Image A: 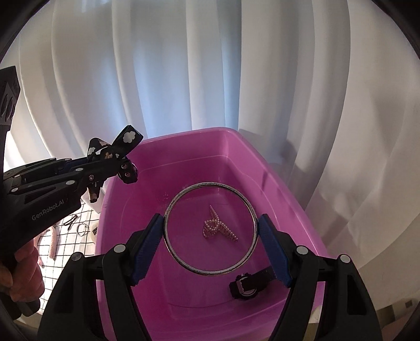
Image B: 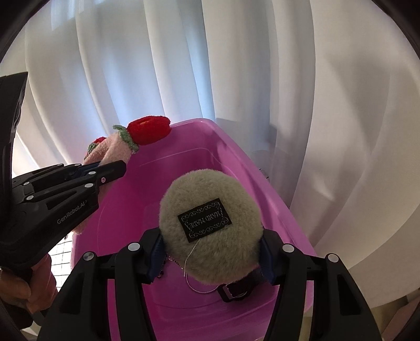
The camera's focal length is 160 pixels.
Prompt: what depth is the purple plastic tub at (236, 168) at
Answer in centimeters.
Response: Approximately 21.3 cm

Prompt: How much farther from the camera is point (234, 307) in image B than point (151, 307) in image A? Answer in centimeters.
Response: 3.3 cm

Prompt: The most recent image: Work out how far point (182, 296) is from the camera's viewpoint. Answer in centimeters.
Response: Approximately 23.8 cm

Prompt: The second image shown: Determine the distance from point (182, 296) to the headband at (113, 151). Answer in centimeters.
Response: Approximately 26.7 cm

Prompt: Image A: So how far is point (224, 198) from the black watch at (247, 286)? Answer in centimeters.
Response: Approximately 24.4 cm

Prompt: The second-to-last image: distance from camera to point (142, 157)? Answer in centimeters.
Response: Approximately 31.8 cm

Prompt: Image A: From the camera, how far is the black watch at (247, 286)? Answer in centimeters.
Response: Approximately 20.3 cm

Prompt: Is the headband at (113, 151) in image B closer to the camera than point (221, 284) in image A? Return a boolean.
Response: True

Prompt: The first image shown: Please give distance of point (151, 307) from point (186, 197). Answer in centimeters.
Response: Approximately 28.5 cm

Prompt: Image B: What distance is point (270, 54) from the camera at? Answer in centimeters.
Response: Approximately 22.0 cm

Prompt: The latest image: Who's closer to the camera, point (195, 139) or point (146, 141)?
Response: Point (146, 141)

